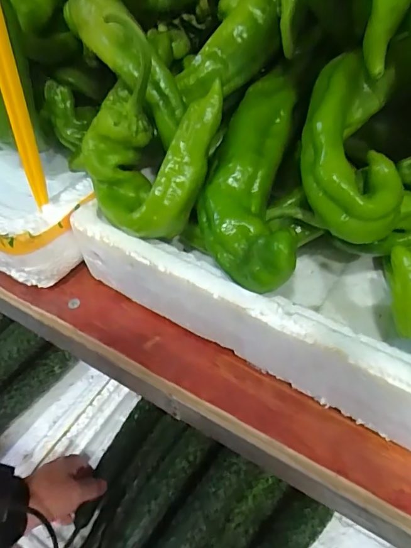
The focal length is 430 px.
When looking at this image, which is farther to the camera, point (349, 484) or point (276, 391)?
point (276, 391)

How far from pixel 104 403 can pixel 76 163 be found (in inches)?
16.40

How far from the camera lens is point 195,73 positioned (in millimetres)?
250

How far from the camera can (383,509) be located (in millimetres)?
201

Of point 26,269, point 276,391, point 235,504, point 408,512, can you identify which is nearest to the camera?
point 408,512

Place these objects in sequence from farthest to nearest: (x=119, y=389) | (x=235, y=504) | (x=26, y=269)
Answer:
(x=119, y=389) > (x=235, y=504) > (x=26, y=269)

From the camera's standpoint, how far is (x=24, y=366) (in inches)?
24.33

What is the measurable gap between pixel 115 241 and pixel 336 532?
0.462 metres

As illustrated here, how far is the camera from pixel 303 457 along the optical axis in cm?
21.4

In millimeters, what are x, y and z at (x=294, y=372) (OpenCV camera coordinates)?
(46, 51, 221)

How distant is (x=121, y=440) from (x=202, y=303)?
414mm

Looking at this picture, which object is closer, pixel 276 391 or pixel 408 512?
pixel 408 512

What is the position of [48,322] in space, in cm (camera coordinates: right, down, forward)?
(-10.8, 3.3, 29.3)

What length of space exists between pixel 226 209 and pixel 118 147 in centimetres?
7.4

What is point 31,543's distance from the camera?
50.5 cm

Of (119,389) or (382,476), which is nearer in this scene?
(382,476)

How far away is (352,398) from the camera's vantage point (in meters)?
0.207

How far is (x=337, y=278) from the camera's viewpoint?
0.869 ft

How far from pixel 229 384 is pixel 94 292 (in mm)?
116

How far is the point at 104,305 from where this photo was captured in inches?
11.26

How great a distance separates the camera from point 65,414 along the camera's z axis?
0.630 metres

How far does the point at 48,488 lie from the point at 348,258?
0.388 meters

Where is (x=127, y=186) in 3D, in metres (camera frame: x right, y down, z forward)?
(-0.047, -0.054, 0.262)
